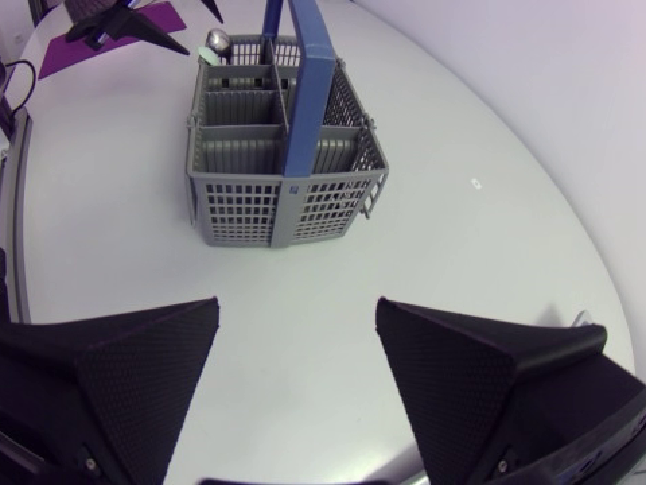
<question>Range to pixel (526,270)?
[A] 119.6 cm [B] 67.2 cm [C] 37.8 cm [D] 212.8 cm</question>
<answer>C</answer>
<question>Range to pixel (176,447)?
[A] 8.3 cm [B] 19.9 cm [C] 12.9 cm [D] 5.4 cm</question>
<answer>B</answer>
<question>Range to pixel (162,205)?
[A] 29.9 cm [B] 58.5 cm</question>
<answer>A</answer>
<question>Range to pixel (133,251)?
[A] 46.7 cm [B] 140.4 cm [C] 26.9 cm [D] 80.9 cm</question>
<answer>C</answer>
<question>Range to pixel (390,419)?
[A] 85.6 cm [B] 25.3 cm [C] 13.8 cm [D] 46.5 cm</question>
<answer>B</answer>
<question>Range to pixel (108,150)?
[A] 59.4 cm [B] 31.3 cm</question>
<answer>B</answer>
